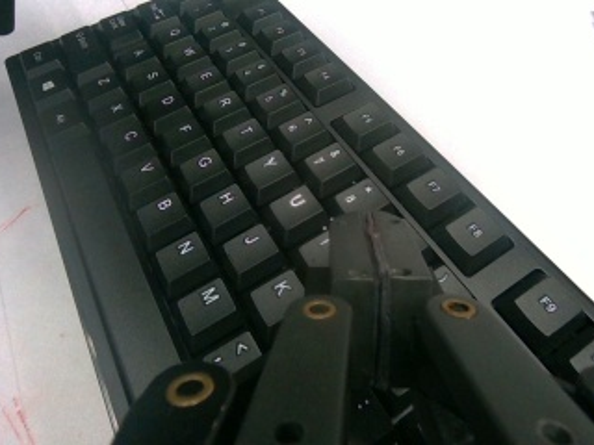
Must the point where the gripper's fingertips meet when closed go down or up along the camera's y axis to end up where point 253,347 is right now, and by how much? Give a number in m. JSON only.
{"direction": "down", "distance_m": 0.027}

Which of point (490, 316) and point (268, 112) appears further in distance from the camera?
point (268, 112)

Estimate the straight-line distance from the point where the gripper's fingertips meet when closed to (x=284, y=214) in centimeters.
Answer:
2.9

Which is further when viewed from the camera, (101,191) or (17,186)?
(17,186)

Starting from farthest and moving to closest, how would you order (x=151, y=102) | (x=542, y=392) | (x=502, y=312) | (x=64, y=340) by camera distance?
(x=151, y=102) > (x=64, y=340) > (x=502, y=312) > (x=542, y=392)

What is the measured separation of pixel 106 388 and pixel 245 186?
0.240ft

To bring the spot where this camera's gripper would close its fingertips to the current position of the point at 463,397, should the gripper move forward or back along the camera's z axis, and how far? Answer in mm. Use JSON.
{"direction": "back", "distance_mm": 58}

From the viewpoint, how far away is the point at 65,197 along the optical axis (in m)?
0.149

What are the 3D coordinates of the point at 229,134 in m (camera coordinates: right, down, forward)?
(-0.025, -0.032, 0.150)

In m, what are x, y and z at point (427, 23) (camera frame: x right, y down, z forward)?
(0.070, -0.107, 0.210)

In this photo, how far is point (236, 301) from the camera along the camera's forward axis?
121 millimetres

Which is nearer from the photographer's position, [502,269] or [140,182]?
[502,269]

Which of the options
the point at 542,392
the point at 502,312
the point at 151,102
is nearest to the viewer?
the point at 542,392

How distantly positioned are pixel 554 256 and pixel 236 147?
120 mm

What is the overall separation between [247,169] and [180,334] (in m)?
0.057

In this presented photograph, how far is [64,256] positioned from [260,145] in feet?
0.248

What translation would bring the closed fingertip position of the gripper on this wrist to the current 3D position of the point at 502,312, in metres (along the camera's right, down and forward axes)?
(0.039, 0.019, -0.004)

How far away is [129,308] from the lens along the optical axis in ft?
0.402

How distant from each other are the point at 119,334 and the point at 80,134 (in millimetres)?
86

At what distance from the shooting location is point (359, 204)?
0.128 metres

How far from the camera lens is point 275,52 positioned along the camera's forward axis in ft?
0.582

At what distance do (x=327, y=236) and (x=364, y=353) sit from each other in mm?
52

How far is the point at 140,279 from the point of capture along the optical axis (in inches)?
5.00

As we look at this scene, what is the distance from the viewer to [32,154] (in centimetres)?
16.6

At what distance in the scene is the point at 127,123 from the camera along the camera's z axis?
0.529ft

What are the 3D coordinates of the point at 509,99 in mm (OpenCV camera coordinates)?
(97, -57, 177)

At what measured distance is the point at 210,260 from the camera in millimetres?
125
